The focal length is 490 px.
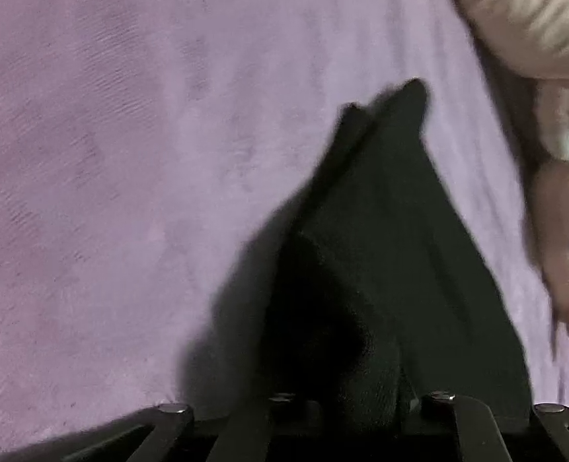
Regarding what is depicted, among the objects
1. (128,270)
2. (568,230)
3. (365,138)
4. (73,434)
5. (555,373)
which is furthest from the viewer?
(555,373)

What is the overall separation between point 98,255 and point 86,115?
0.107 ft

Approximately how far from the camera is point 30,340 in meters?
0.09

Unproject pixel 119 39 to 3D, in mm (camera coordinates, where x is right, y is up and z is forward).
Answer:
(-45, 50, 119)

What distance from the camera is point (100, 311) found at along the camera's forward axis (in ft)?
0.34

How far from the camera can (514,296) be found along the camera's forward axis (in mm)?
447

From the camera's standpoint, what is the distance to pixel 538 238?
0.58 metres

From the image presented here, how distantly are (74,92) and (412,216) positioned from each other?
15.9 centimetres

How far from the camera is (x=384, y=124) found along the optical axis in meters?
0.22

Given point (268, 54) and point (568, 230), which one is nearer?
point (268, 54)

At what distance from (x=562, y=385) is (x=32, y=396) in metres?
0.81

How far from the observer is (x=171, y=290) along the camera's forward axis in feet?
0.40

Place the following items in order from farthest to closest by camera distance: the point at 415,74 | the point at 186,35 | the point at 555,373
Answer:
the point at 555,373 → the point at 415,74 → the point at 186,35

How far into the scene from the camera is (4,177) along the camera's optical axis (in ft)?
0.29

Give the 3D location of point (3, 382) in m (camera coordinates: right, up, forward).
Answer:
(-0.055, -0.028, 0.081)

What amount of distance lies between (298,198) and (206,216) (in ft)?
0.16

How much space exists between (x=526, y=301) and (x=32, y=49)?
521 mm

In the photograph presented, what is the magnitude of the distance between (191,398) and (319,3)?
18.3 centimetres

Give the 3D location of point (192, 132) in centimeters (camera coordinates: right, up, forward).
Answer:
(-2.7, 2.8, 13.9)

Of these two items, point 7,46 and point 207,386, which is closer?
point 7,46

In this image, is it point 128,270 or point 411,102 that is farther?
point 411,102

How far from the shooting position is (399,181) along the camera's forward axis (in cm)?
21.8

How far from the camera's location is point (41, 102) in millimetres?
98
